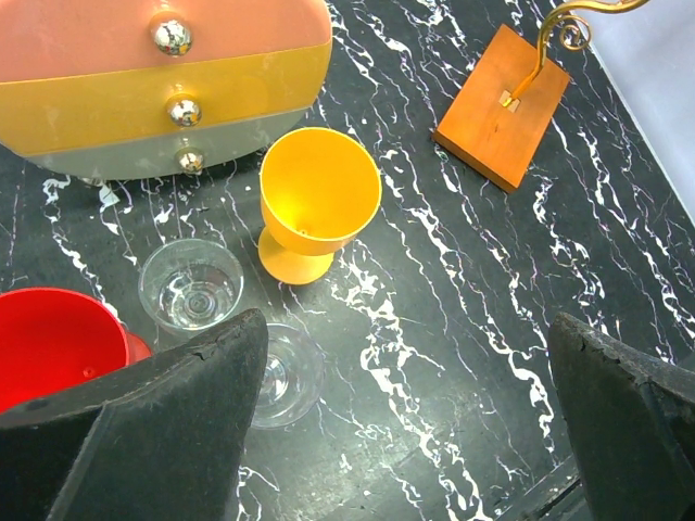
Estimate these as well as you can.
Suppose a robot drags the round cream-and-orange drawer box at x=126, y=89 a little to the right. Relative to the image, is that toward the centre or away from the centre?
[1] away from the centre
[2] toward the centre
2
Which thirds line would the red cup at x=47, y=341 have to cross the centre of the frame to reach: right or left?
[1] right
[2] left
1
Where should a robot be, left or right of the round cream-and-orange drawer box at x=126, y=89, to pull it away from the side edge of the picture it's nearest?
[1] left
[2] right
2
